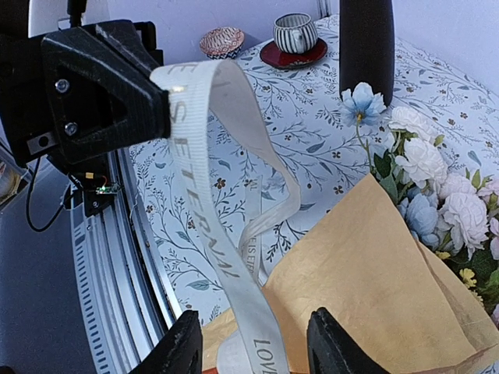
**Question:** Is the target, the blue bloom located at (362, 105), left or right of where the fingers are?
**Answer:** I'd say right.

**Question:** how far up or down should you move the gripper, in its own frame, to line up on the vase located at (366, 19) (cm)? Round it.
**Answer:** The up/down offset of the vase located at (366, 19) from the tool axis, in the gripper's frame, is 17 centimetres up.

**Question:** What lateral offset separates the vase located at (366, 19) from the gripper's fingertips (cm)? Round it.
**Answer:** Looks like 16 centimetres to the right.

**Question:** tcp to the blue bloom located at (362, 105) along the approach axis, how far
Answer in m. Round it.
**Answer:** The blue bloom located at (362, 105) is 0.27 metres ahead.

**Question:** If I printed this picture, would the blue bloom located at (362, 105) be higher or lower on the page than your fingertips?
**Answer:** In the picture, the blue bloom located at (362, 105) appears higher than the fingertips.

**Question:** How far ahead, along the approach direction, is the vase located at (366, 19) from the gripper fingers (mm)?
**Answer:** 288 millimetres forward.

